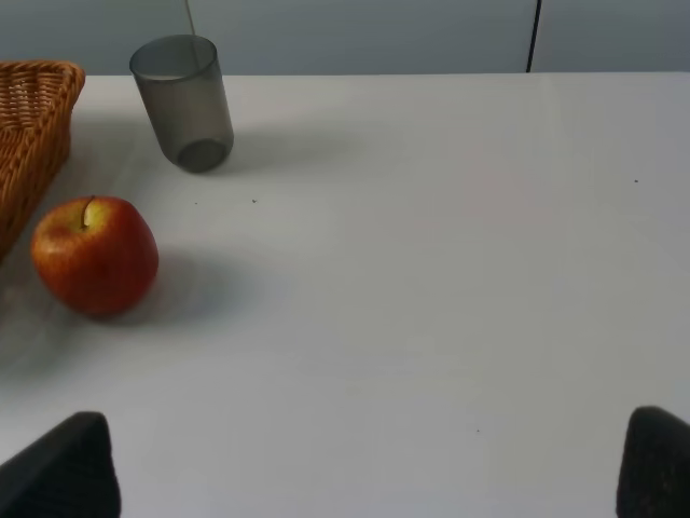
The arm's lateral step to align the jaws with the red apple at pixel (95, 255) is 6 inches to the left.
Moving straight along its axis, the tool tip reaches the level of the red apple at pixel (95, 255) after 12 inches.
